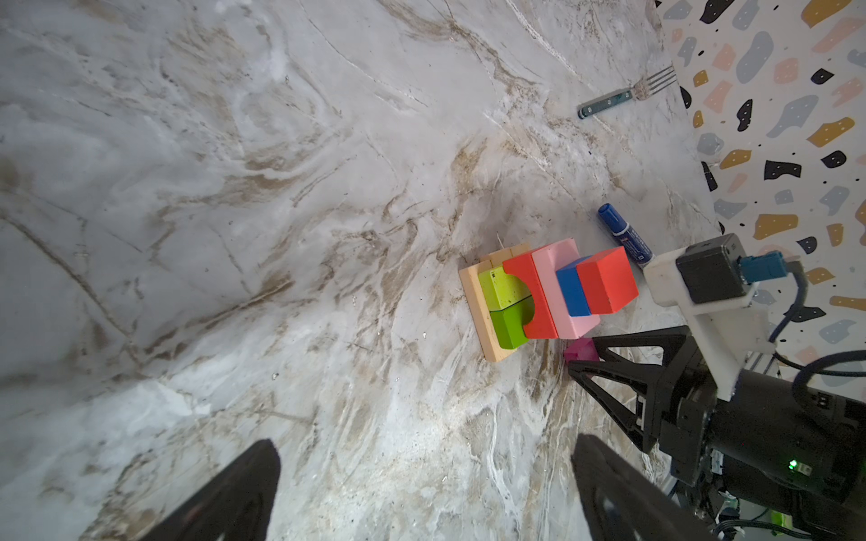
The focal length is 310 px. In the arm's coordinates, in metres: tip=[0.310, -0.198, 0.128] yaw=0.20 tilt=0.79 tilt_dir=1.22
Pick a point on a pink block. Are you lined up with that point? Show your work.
Pink block: pixel (557, 254)
Spot straight below the gripper: (339, 400)
Offset right in the image ≈ 0.122 m
Offset up in the image ≈ 0.089 m
Image right, in the arm's axes = (cos(yaw), sin(yaw)) = (cos(0.20), sin(0.20)) = (0.980, 0.199)
Image up, in the arm's axes = (-sin(yaw), cos(yaw)) = (-0.199, 0.980)
Move = offset right * image right + offset up * image up = 0.122 * (0.980, 0.199) + 0.089 * (-0.199, 0.980) = (0.102, 0.111) m
Goal = tip + move = (0.310, -0.198) + (0.102, 0.111) = (0.412, -0.087) m
Distance to move = sqrt(0.102^2 + 0.111^2) = 0.151 m
Lined up (within 0.02 m)? 0.151 >= 0.02, so no
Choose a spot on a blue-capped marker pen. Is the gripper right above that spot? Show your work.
Blue-capped marker pen: pixel (624, 231)
Spot straight below the gripper: (339, 400)
Offset right in the image ≈ 0.310 m
Offset up in the image ≈ 0.152 m
Image right, in the arm's axes = (cos(yaw), sin(yaw)) = (cos(0.20), sin(0.20)) = (0.980, 0.199)
Image up, in the arm's axes = (-sin(yaw), cos(yaw)) = (-0.199, 0.980)
Move = offset right * image right + offset up * image up = 0.310 * (0.980, 0.199) + 0.152 * (-0.199, 0.980) = (0.274, 0.211) m
Goal = tip + move = (0.310, -0.198) + (0.274, 0.211) = (0.584, 0.013) m
Distance to move = sqrt(0.274^2 + 0.211^2) = 0.346 m
Lined up (within 0.02 m)? 0.346 >= 0.02, so no
